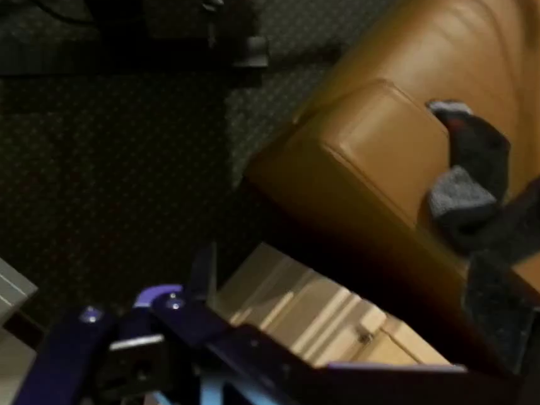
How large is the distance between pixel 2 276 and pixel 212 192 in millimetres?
479

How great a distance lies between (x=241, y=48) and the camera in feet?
3.59

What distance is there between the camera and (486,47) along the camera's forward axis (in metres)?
0.71

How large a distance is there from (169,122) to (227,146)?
149 millimetres

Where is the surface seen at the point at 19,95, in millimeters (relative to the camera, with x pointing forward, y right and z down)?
(1046, -569, -243)

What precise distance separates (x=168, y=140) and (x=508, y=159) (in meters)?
0.81

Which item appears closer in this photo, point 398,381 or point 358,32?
point 398,381

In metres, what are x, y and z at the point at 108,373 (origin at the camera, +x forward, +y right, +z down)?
(0.105, -0.037, 0.039)

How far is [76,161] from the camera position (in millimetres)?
1071

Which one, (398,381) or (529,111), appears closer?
(398,381)

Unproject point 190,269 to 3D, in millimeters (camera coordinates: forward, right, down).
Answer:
(1117, -194, 162)

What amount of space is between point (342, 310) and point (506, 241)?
0.17m

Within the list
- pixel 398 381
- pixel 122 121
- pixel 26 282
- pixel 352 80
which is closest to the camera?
pixel 398 381

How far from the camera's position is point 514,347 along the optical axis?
0.435 ft

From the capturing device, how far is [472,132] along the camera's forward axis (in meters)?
0.45

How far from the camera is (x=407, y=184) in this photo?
44.3 centimetres

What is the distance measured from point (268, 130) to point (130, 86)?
340 millimetres

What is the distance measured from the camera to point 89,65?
105.0 cm

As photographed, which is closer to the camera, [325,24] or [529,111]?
[529,111]

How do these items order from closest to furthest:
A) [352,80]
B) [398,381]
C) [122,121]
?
1. [398,381]
2. [352,80]
3. [122,121]

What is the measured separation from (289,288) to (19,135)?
0.75m

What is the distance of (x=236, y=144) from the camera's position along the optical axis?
1.13 metres

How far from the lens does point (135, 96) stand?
1.08 m
